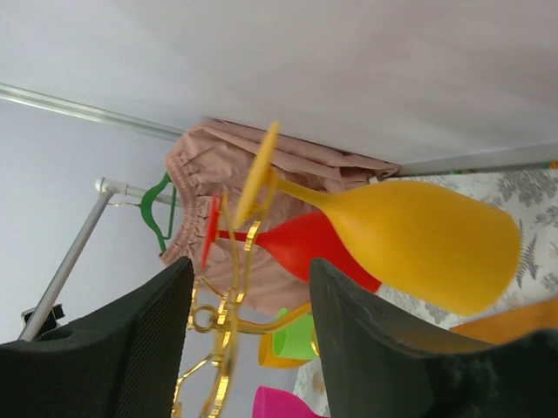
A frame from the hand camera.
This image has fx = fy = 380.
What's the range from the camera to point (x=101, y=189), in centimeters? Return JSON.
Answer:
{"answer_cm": 74.7}
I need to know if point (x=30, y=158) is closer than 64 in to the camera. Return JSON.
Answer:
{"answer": true}
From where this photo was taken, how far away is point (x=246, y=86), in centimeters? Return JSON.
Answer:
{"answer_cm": 46.7}
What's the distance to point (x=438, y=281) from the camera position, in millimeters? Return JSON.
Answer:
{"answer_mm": 238}
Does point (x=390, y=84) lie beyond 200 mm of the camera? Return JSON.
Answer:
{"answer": true}
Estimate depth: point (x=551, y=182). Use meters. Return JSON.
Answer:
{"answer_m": 0.422}
